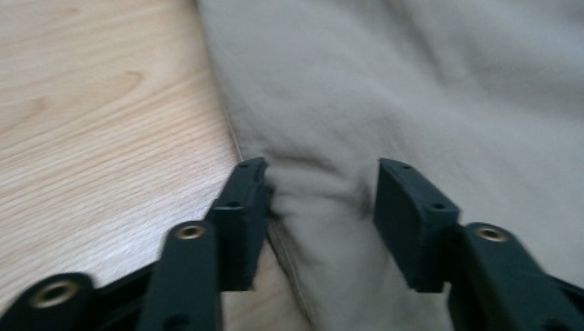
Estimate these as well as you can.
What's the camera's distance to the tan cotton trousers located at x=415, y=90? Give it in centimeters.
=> 14.5
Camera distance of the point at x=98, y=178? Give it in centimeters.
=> 11.7
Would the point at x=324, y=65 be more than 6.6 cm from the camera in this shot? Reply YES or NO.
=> YES
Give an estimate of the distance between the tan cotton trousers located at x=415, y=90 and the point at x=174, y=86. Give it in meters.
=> 0.116
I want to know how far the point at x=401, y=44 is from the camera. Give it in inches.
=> 6.4
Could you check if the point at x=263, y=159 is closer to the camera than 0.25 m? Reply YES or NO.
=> YES
